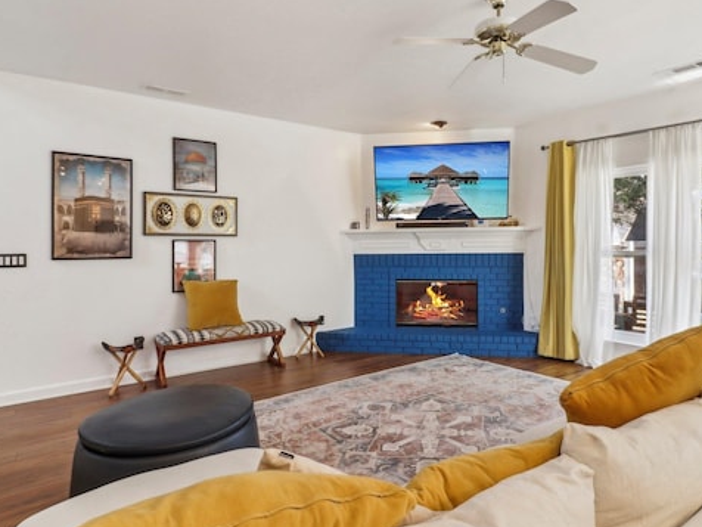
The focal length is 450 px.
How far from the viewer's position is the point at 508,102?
4.26 m

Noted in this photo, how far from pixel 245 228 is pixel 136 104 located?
1.48 metres

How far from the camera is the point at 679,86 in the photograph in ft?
12.2

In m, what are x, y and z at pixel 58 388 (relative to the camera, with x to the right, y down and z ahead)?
(-2.35, 1.01, 3.77)

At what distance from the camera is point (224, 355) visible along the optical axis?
4.59 meters

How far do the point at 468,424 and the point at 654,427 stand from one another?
209cm

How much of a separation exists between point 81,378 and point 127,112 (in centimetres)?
230

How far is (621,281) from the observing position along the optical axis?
435 cm

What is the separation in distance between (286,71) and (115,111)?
1.62 m

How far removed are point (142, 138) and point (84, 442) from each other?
3.13m

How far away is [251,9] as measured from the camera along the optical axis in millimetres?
2599

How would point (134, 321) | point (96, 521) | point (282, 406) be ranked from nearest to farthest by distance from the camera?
point (96, 521) < point (282, 406) < point (134, 321)

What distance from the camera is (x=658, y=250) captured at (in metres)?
3.82

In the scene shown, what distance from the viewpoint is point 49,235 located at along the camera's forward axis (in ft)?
12.3

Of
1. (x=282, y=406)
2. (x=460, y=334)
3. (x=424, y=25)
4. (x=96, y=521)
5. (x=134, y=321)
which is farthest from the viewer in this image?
(x=460, y=334)

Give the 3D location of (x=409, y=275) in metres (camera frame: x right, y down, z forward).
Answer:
(0.70, 0.14, 5.40)

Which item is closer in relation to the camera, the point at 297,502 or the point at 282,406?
the point at 297,502

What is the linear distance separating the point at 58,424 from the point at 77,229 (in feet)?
5.09

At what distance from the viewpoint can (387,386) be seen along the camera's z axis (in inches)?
149

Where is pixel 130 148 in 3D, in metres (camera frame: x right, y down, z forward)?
(-1.94, -1.02, 4.08)

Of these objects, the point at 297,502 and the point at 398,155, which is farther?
the point at 398,155

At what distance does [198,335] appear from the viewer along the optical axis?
13.3 ft
